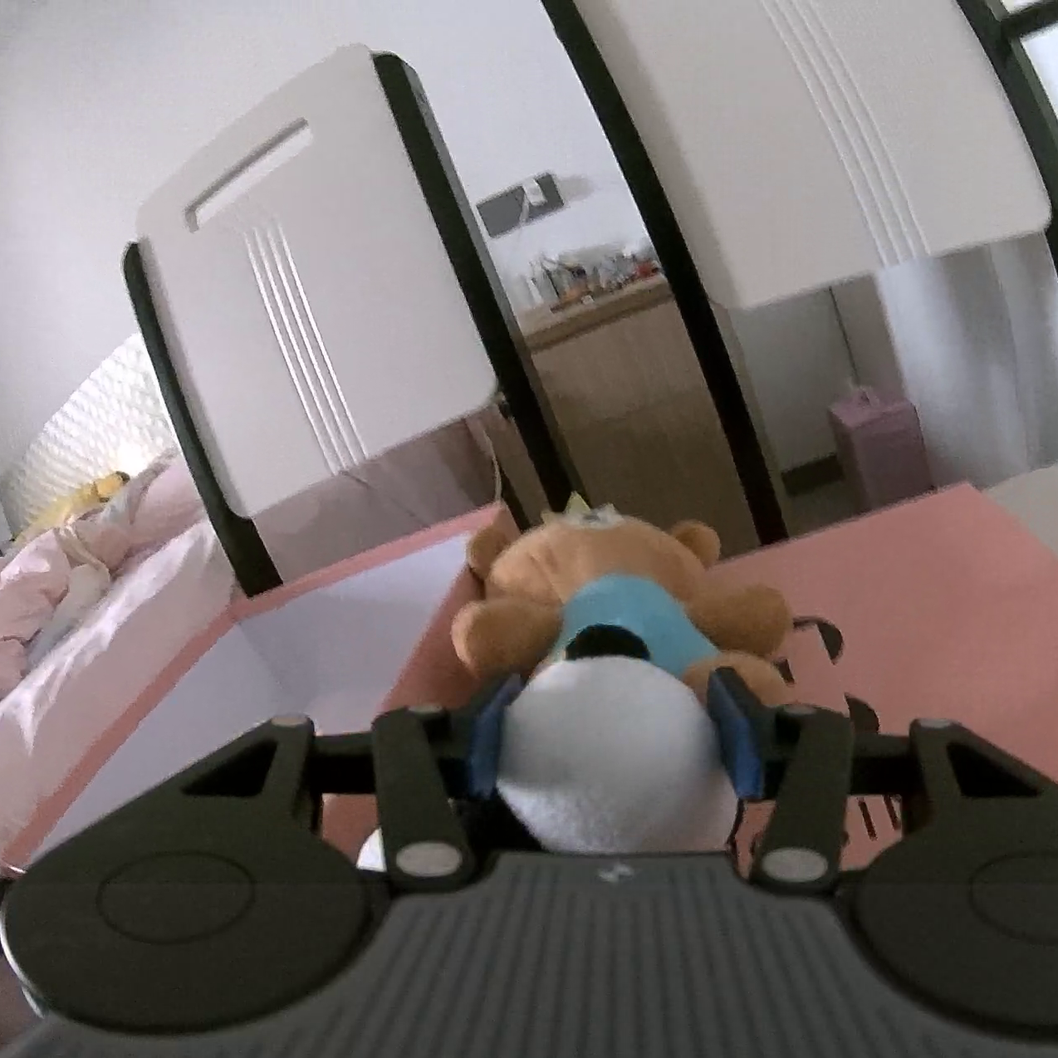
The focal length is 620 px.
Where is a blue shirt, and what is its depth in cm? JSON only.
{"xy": [621, 590], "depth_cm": 27.4}
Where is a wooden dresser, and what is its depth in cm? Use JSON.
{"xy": [613, 358], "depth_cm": 87.7}
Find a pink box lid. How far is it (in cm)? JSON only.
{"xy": [1003, 632], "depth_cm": 23.9}
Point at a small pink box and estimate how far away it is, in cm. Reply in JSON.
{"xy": [879, 441], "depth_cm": 101.7}
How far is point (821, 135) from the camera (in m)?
0.346
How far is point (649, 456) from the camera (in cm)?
94.1
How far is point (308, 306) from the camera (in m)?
0.429
